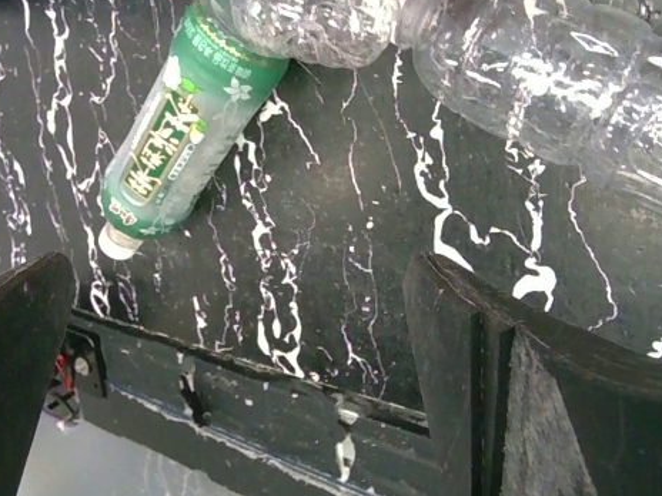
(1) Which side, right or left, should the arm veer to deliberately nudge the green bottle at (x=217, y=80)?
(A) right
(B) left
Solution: B
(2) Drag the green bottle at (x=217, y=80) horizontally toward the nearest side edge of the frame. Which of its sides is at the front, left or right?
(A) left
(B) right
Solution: A
